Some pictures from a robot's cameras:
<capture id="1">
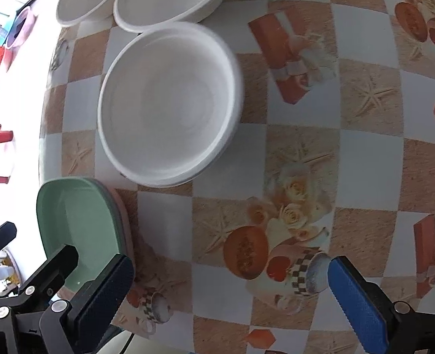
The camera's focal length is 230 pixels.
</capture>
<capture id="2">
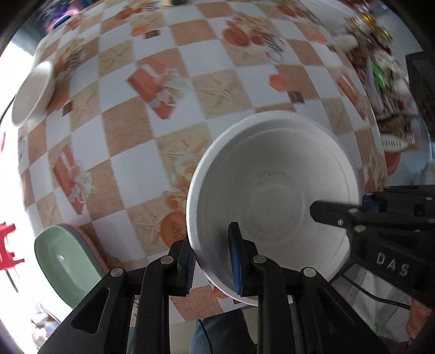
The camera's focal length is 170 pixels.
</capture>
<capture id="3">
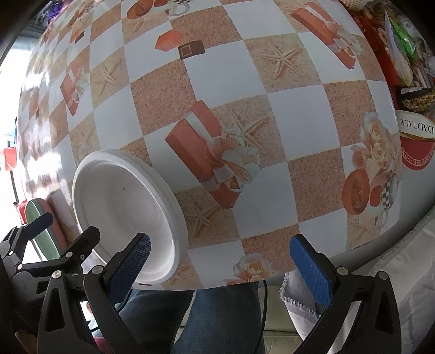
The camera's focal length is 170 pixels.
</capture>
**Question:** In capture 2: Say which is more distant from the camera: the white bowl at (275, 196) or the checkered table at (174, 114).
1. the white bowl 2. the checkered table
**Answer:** 2

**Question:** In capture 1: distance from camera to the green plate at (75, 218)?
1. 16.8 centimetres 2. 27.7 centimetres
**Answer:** 2

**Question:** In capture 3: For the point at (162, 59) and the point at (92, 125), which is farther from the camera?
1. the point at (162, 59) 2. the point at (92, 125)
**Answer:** 2

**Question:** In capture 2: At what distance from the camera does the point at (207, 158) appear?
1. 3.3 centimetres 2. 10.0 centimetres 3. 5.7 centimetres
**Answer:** 2

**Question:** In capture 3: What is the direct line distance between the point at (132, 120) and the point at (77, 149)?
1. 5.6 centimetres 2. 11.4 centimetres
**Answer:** 2

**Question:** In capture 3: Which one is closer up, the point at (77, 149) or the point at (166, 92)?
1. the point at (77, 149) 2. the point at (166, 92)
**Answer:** 2

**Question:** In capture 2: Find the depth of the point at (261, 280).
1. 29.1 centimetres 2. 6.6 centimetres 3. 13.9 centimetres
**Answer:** 2

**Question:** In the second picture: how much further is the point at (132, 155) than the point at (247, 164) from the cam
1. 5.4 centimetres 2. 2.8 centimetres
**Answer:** 1

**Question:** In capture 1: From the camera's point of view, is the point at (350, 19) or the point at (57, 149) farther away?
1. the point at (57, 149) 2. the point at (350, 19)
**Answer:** 1

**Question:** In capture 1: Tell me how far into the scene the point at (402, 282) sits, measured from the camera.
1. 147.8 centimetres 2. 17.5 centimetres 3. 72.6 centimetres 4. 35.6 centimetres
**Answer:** 2

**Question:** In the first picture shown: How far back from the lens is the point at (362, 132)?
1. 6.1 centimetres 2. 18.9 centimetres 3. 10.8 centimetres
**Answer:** 2

